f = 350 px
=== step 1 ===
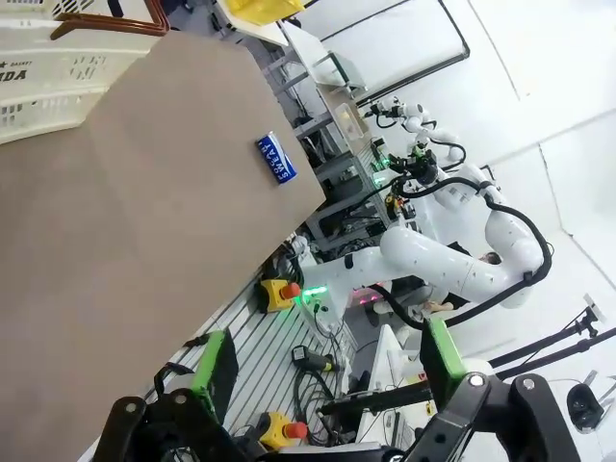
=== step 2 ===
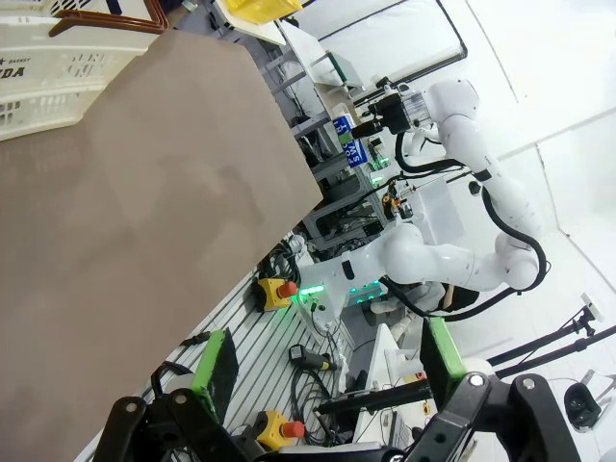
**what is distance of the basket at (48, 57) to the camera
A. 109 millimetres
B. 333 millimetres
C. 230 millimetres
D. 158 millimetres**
C

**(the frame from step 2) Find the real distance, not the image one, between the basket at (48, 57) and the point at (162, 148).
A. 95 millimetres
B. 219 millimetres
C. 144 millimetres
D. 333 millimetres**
D

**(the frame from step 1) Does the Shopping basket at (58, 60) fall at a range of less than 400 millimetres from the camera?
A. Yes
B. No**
A

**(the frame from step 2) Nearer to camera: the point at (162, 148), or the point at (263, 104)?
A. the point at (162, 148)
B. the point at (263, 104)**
A

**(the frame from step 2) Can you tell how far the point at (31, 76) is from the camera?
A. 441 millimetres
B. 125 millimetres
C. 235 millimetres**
C

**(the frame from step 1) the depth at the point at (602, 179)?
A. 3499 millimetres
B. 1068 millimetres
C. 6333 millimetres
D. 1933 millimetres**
A

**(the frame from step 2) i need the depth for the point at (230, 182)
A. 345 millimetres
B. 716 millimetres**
B

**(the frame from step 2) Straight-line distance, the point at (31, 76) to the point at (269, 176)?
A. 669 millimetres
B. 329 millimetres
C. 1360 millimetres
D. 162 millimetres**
A

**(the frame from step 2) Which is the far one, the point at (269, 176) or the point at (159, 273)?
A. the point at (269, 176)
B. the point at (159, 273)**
A

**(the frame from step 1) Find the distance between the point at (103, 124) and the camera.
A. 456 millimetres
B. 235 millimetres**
A

